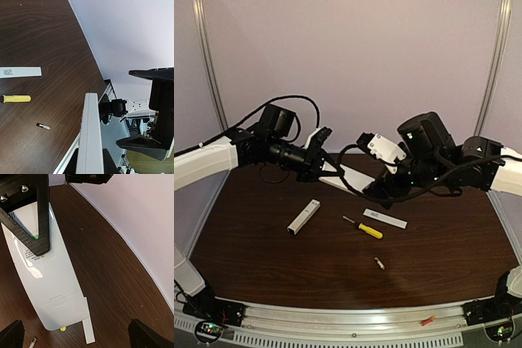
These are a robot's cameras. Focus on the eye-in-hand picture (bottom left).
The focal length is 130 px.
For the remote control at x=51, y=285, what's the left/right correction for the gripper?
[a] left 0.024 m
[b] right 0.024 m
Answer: a
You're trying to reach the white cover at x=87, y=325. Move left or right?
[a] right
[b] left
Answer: a
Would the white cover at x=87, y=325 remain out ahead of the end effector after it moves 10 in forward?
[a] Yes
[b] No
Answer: b
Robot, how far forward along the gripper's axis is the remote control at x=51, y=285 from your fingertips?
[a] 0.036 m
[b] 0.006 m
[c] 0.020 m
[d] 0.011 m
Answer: a
